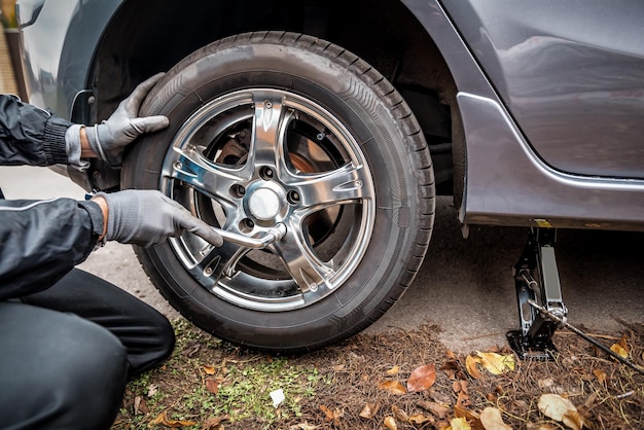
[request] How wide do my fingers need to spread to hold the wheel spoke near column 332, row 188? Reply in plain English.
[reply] About 0.2 ft, judging by the image.
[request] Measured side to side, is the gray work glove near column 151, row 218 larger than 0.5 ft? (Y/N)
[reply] N.
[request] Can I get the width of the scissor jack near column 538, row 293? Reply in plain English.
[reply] Close to 0.3 ft.
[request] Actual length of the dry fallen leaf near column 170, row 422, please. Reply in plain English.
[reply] Around 0.3 ft, longest side.
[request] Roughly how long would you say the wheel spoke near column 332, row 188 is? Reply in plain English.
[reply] close to 0.4 ft
